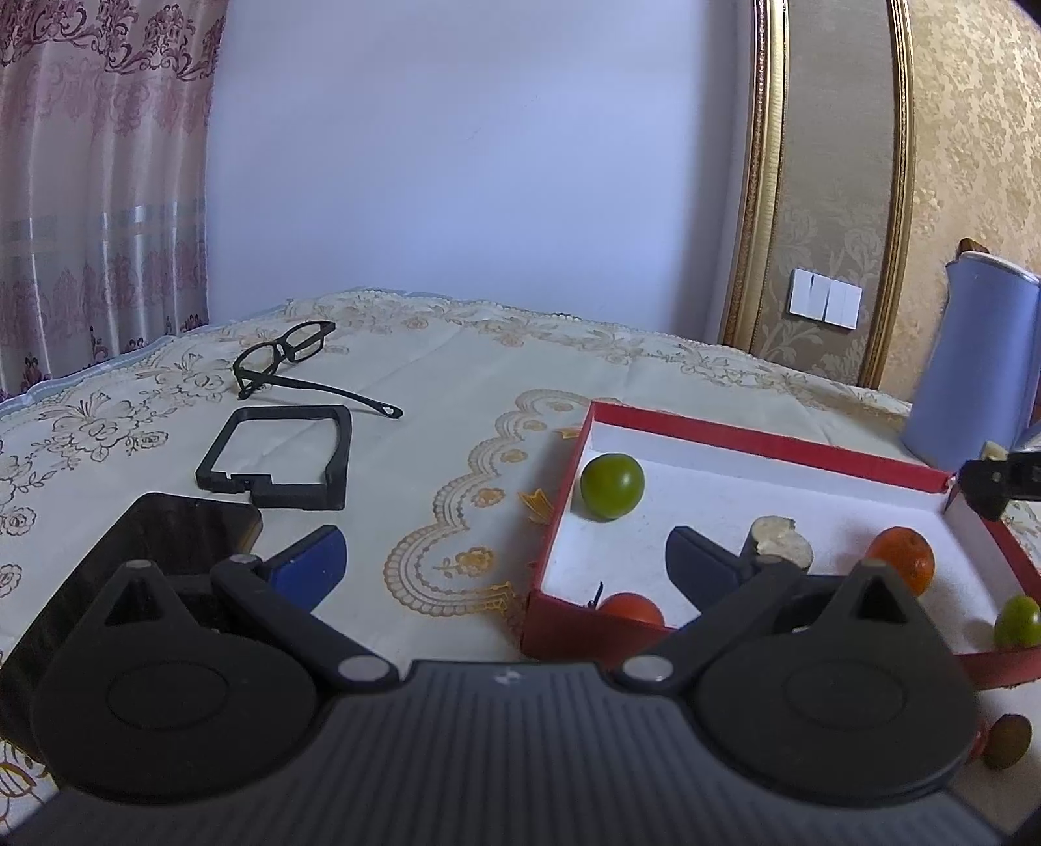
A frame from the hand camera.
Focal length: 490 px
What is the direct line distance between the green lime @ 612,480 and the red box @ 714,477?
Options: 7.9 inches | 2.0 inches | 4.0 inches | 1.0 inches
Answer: 4.0 inches
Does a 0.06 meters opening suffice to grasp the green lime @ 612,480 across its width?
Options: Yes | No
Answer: Yes
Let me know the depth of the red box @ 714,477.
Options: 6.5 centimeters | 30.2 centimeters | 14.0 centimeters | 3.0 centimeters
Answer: 30.2 centimeters
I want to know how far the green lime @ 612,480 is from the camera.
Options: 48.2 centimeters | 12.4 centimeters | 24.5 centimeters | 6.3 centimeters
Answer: 24.5 centimeters
